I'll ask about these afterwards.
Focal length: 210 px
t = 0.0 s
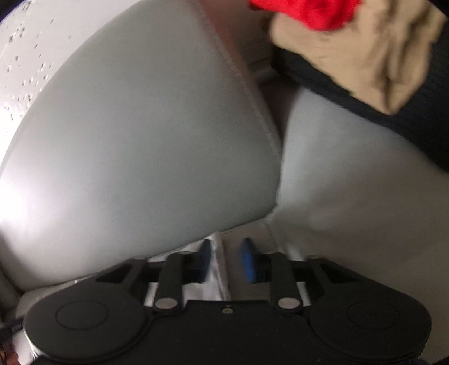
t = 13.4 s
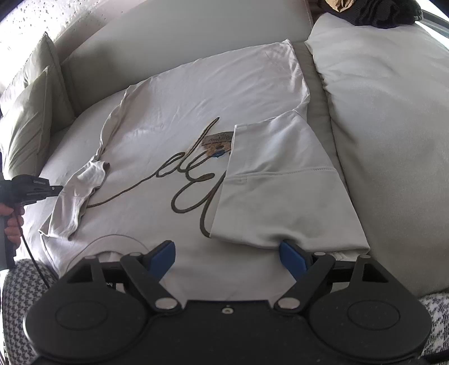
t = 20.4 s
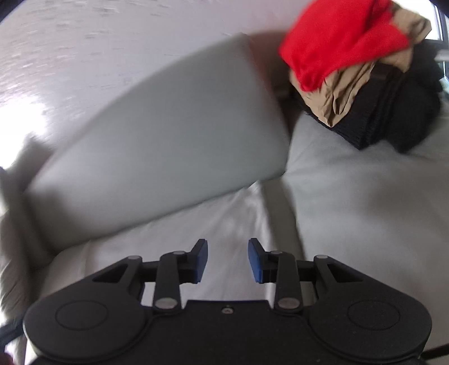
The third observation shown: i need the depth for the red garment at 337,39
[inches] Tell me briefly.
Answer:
Roughly 6.5 inches.
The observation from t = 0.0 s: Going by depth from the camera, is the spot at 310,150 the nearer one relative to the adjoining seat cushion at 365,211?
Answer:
No.
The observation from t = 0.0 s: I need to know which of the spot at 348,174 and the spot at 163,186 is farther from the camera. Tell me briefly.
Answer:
The spot at 163,186 is more distant.
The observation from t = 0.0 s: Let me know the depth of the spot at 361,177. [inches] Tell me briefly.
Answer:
3.5 inches from the camera.
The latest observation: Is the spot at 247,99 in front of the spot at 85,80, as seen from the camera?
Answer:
Yes.
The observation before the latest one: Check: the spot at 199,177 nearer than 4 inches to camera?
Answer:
No.
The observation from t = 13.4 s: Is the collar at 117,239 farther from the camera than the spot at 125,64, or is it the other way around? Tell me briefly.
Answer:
It's the spot at 125,64.
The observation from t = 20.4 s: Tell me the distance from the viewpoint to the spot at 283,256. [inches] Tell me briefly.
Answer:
Around 3.7 inches.
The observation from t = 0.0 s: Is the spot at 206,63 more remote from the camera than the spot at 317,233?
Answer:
Yes.
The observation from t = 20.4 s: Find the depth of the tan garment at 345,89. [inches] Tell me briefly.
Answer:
About 7.4 inches.
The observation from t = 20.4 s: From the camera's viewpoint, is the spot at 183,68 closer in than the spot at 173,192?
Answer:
Yes.
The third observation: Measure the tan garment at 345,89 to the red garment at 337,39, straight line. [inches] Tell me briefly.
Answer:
I get 2.5 inches.
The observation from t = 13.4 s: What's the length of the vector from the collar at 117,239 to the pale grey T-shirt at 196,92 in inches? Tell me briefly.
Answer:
About 11.5 inches.
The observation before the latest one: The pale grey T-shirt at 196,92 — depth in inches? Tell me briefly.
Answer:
Approximately 14.2 inches.
